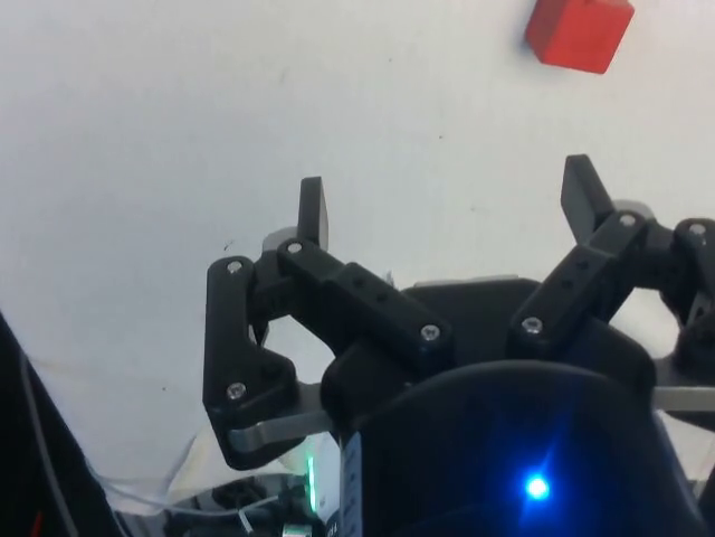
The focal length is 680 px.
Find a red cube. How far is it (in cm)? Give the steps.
Location: (580, 33)
Endpoints: (524, 36), (622, 36)
Size in the image = 622 − 524 = 98 px
True size ≈ 7.1 cm
Distance = focal length × true size ÷ size in the image = 680 × 7.1 ÷ 98 = 49.3 cm
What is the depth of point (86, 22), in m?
0.485
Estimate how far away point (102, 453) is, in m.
0.825
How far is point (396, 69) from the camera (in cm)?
52.8
